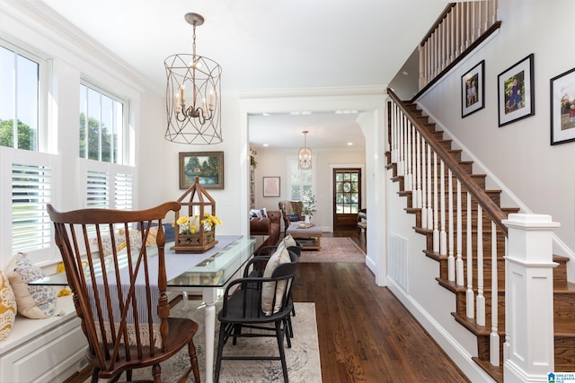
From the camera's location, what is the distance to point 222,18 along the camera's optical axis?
6.88 feet

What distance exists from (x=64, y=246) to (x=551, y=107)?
3284 mm

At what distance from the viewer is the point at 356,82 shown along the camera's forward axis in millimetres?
3375

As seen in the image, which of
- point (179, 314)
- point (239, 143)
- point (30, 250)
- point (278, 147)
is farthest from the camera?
point (278, 147)

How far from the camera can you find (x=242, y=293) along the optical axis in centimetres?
206

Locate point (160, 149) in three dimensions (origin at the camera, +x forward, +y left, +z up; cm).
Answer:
(366, 177, 59)

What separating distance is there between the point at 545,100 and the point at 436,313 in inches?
76.9

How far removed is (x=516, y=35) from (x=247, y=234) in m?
3.54

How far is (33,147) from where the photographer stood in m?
2.05

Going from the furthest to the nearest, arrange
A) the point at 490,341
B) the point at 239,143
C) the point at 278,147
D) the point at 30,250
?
1. the point at 278,147
2. the point at 239,143
3. the point at 30,250
4. the point at 490,341

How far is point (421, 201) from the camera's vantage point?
8.46 ft

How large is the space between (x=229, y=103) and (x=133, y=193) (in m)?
1.70

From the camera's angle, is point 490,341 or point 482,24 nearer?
point 490,341

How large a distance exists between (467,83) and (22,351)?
4.53m

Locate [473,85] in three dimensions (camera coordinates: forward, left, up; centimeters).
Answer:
(298, -212, 120)

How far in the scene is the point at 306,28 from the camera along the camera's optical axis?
2.23m

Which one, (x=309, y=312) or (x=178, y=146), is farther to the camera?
(x=178, y=146)

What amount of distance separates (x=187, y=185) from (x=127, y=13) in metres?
2.10

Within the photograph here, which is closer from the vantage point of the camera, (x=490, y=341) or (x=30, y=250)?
(x=490, y=341)

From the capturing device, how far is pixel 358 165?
8.55m

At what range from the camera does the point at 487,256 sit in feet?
7.04

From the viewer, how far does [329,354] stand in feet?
6.60

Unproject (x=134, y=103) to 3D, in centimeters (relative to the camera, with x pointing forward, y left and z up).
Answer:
(316, 184, 106)
